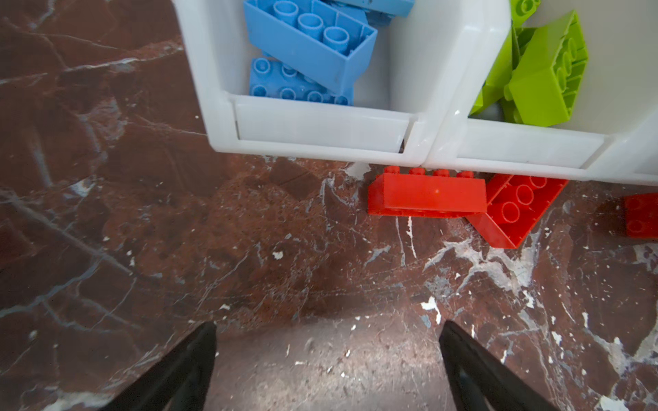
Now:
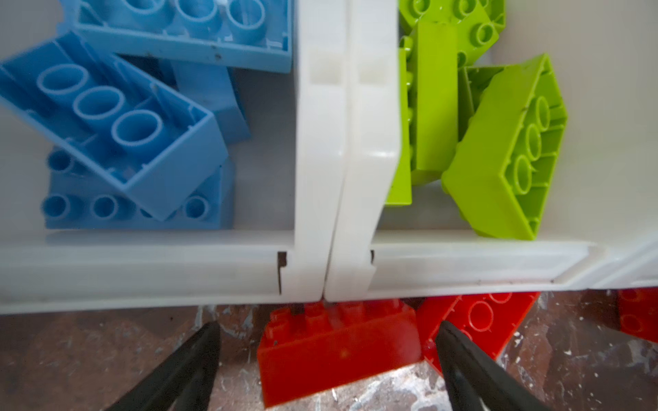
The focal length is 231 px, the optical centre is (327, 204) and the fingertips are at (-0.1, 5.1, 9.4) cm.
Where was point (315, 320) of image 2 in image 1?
[418, 173]
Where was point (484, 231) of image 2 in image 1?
[533, 123]
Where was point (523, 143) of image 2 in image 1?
[561, 60]
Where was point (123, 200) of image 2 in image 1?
[299, 92]
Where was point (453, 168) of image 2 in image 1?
[515, 77]
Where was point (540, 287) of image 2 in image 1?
[570, 172]
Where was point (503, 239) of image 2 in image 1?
[546, 128]
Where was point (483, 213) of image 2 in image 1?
[534, 105]
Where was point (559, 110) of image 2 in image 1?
[582, 51]
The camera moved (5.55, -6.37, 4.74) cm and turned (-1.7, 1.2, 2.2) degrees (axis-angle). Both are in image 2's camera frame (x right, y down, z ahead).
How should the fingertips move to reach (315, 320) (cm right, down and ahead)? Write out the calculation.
Match in image 1: (418, 173)
Lens distortion: small
Without the rotation = (418, 173) rotated by (1.7, -1.2, -2.2) degrees = (411, 163)
Disparity in y = 163 - 320 = -157 px
Pixels from centre = 163 - 204 = -41 px
Depth = (focal length * move down - pixels from centre * move ahead) / disparity = (231 * (-6.37) - (-41) * 4.74) / (-157) = (-1471.47 - (-194.34)) / (-157) = -1277.13 / (-157) = 8.1 cm
Right of the camera ~ -0.4 cm
Down from the camera ~ 3.8 cm
Offset = (right, down, depth) - fingertips = (-0.4, 3.8, 8.1) - (-0.1, 5.1, 9.4) = (-0.3, -1.3, -1.3) cm
Between the fingers? maybe
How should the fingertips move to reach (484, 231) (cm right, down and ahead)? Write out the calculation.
Match in image 1: (533, 123)
Lens distortion: small, but non-square pixels can throw off triangulation
Depth ~ 9.0 cm
Right of the camera = (x - centre x) * depth / focal length = (484 - 327) * 9.0 / 231 = 6.1 cm
Down from the camera = (y - centre y) * depth / focal length = (231 - 204) * 9.0 / 231 = 1.1 cm
Offset = (right, down, depth) - fingertips = (6.1, 1.1, 9.0) - (-0.1, 5.1, 9.4) = (6.2, -4.0, -0.4) cm
Between the fingers? no
